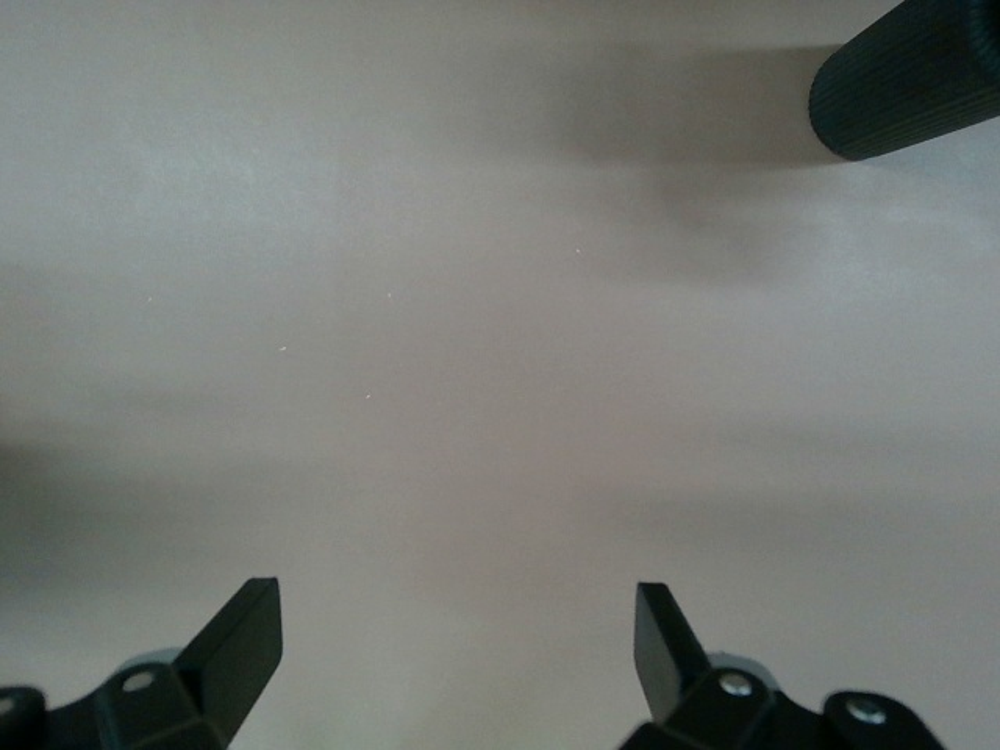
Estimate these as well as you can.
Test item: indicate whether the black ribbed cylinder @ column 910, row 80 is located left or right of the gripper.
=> right
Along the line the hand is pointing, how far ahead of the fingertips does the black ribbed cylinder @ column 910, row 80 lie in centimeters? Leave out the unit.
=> 23.2
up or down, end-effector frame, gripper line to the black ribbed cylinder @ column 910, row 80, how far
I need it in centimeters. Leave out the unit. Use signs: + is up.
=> +21.9
